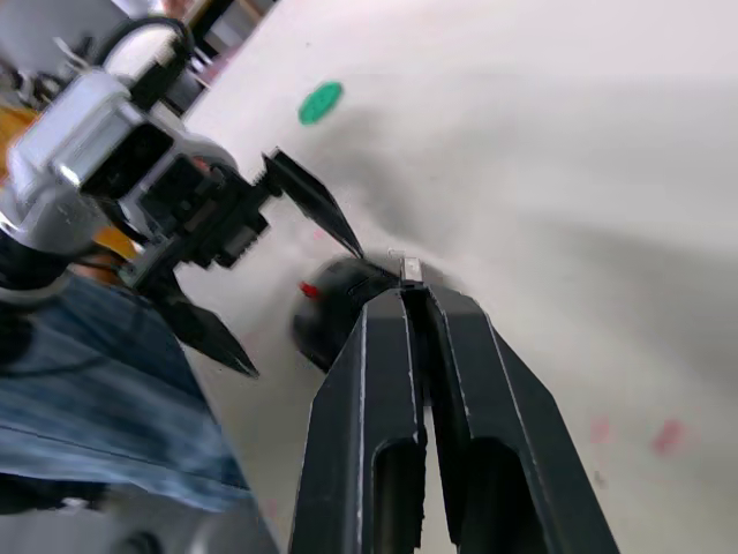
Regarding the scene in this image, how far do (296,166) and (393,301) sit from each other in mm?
163

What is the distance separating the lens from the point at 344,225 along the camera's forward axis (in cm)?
21.6

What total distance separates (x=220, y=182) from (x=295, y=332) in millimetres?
87

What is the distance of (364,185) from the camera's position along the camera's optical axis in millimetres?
306

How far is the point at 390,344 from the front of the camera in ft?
0.231

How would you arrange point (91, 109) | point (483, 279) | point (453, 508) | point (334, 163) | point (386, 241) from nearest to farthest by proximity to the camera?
point (453, 508) → point (91, 109) → point (483, 279) → point (386, 241) → point (334, 163)

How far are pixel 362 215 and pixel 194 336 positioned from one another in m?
0.132

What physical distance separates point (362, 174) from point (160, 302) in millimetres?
160

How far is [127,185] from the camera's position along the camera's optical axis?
19.8 centimetres

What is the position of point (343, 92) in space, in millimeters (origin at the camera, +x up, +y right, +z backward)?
(156, -16, -396)

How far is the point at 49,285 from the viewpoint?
32.2 cm

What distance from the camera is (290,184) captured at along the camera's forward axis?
22.7 centimetres

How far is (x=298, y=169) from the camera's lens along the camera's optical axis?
229 mm

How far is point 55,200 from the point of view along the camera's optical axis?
25.6 cm

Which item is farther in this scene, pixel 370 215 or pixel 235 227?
pixel 370 215

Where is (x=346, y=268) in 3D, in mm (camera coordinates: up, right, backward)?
(1, -8, -235)

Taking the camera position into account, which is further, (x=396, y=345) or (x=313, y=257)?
(x=313, y=257)

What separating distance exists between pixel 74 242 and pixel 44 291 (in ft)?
0.187

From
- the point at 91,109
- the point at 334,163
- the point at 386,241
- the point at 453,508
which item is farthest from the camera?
the point at 334,163

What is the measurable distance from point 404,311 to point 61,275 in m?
0.331

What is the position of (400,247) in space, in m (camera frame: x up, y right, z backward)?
(0.013, 0.022, -0.254)

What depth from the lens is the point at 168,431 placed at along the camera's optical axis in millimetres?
800

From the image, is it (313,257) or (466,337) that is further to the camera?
(313,257)
